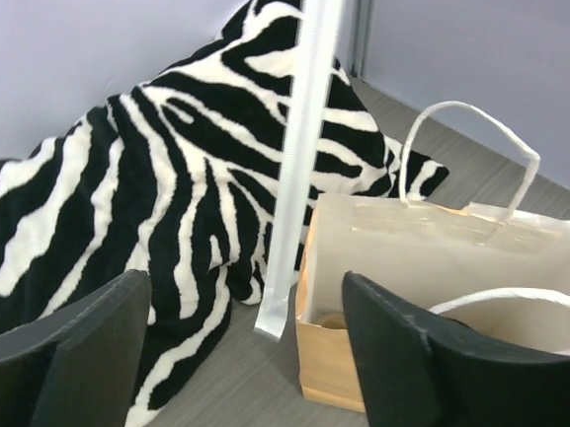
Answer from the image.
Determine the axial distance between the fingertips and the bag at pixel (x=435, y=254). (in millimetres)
Still 130 millimetres.

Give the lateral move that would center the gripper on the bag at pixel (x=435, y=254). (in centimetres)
Roughly 17.0 centimetres right for the bag at pixel (x=435, y=254).

